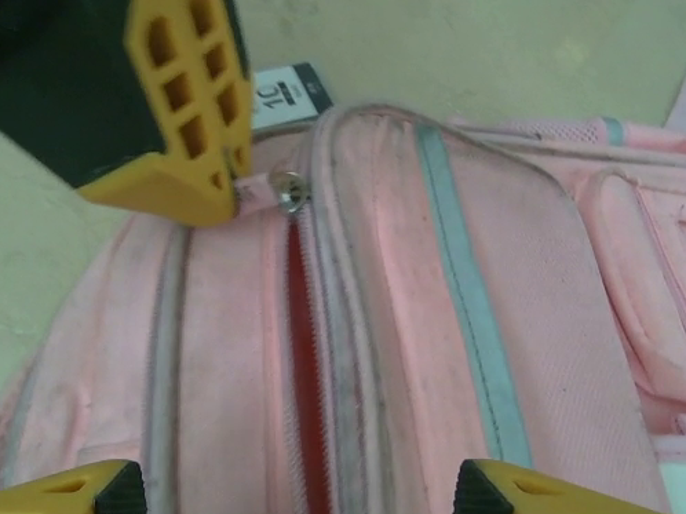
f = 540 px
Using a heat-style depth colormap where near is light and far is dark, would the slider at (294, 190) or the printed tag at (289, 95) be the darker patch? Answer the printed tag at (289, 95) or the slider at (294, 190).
the printed tag
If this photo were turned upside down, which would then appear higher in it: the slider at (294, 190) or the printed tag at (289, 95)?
the slider
